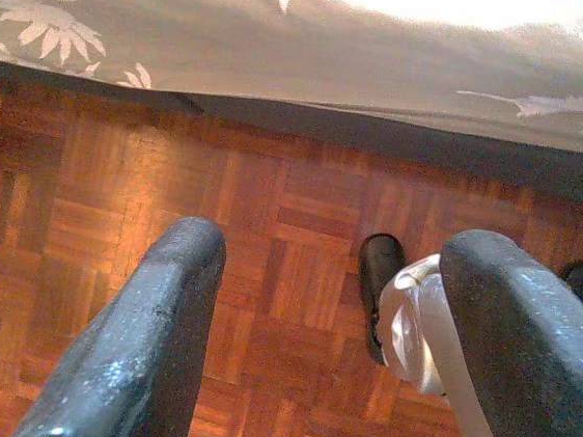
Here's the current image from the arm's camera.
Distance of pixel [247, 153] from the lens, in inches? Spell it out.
Twenty-seven inches.

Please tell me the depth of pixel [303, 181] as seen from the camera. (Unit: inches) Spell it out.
Twenty-seven inches.

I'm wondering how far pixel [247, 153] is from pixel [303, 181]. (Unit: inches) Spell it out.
Four inches.

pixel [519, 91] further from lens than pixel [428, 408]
No.

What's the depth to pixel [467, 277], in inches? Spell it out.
Four inches.

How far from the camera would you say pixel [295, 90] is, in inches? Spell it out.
Fourteen inches.

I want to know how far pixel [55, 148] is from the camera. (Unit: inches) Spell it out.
Twenty-eight inches.

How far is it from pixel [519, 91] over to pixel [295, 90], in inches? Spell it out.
Seven inches.

